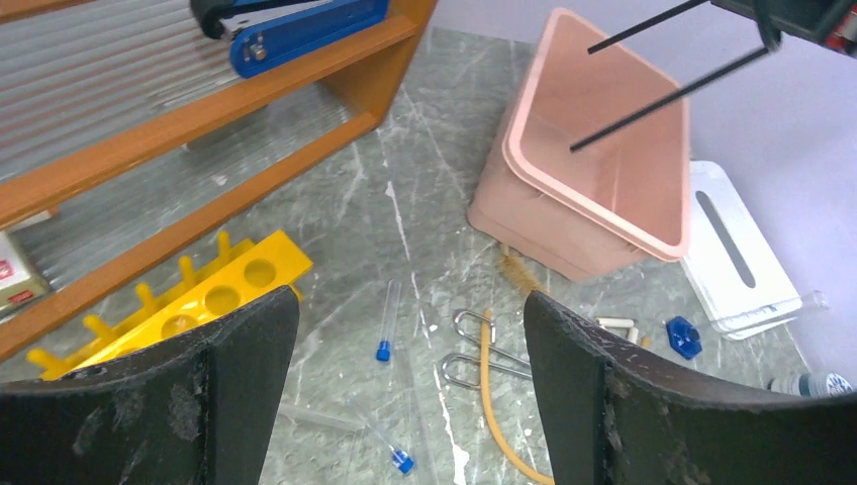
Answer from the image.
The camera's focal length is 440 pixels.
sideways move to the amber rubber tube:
right by 6.6 centimetres
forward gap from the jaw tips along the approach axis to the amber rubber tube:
12.7 centimetres
